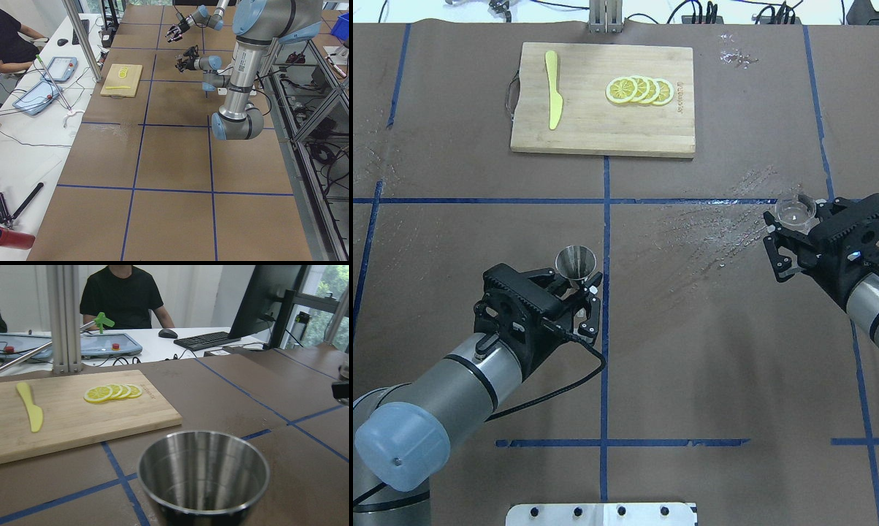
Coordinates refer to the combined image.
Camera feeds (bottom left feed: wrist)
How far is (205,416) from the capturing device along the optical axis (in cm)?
55.0

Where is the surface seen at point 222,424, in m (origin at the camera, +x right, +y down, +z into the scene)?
(0.100, 0.058, 0.531)

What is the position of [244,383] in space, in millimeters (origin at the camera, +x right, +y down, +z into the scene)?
(200, -38, 729)

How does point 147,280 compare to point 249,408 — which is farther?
point 147,280

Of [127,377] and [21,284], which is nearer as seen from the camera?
[127,377]

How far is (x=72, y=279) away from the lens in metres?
0.540

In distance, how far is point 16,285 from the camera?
80.35 inches

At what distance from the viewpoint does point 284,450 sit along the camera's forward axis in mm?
482

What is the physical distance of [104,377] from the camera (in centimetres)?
61.2

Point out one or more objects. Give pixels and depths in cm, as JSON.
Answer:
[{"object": "white desk", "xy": [155, 347], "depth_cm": 121.1}, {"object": "person", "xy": [123, 297], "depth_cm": 161.8}]

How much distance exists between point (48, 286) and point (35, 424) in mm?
299

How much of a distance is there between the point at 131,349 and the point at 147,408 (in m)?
0.606

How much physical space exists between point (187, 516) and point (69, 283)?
21.35 inches

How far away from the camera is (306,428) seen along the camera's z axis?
560mm

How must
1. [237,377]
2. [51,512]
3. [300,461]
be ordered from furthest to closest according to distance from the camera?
[237,377], [300,461], [51,512]

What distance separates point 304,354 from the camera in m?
1.079

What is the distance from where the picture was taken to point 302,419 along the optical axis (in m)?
0.591

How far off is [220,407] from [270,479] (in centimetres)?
21.7
